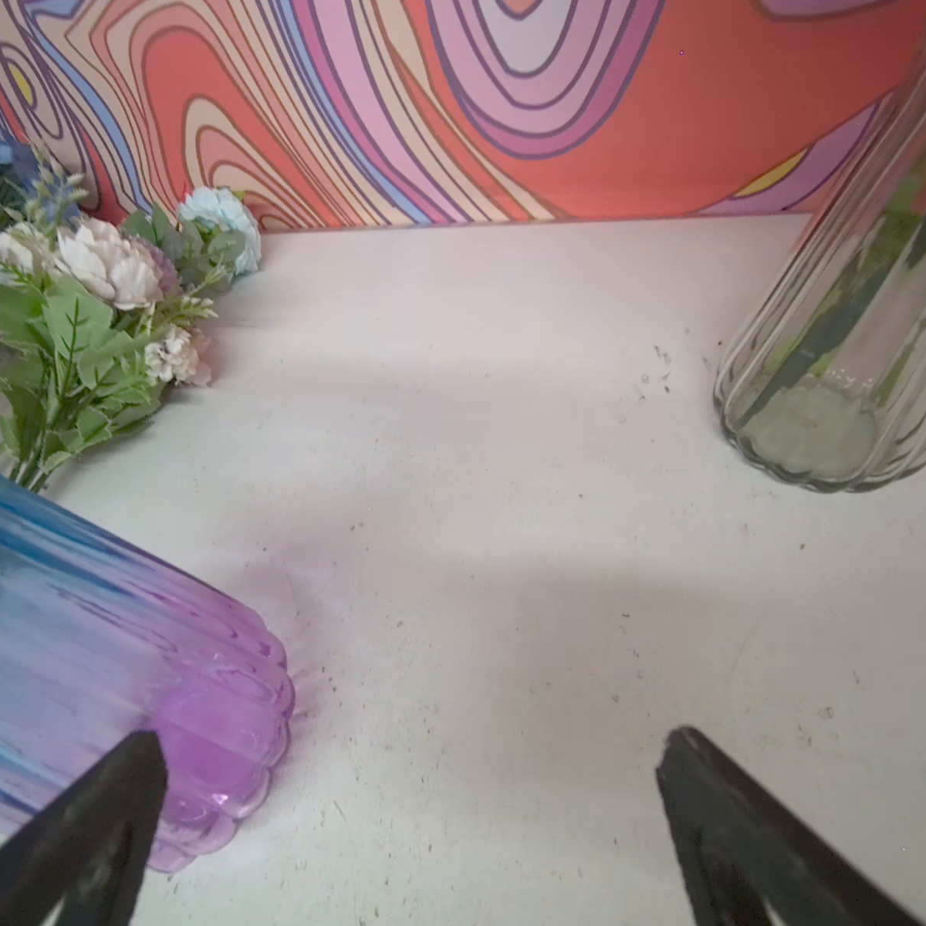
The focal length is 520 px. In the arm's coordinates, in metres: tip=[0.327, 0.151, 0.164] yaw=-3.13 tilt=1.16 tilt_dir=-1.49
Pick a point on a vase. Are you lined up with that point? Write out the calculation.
Vase: pixel (860, 358)
Spot straight below the gripper: (465, 842)
Offset right in the image ≈ 0.193 m
Offset up in the image ≈ 0.157 m
Image right, in the arm's axes = (cos(yaw), sin(yaw)) = (cos(-3.13), sin(-3.13)) = (-1.000, -0.012)
Image up, in the arm's axes = (-sin(yaw), cos(yaw)) = (0.012, -1.000)
Move = offset right · image right + offset up · image up = 0.193 · (-1.000, -0.012) + 0.157 · (0.012, -1.000) = (-0.191, -0.159) m
Target = tip + move = (0.327, 0.151) + (-0.191, -0.159) = (0.136, -0.008) m
Length of the move = √((-0.191)² + (-0.159)²) = 0.249 m
Lined up (within 0.02 m)? 0.249 ≥ 0.02, so no
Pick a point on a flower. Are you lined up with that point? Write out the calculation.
Flower: pixel (109, 261)
Spot straight below the gripper: (465, 842)
Offset right in the image ≈ -0.183 m
Offset up in the image ≈ 0.264 m
Image right, in the arm's axes = (cos(yaw), sin(yaw)) = (cos(-3.13), sin(-3.13)) = (-1.000, -0.012)
Image up, in the arm's axes = (-sin(yaw), cos(yaw)) = (0.012, -1.000)
Move = offset right · image right + offset up · image up = -0.183 · (-1.000, -0.012) + 0.264 · (0.012, -1.000) = (0.186, -0.262) m
Target = tip + move = (0.327, 0.151) + (0.186, -0.262) = (0.513, -0.111) m
Length of the move = √(0.186² + (-0.262)²) = 0.321 m
Lined up (within 0.02 m)? 0.321 ≥ 0.02, so no
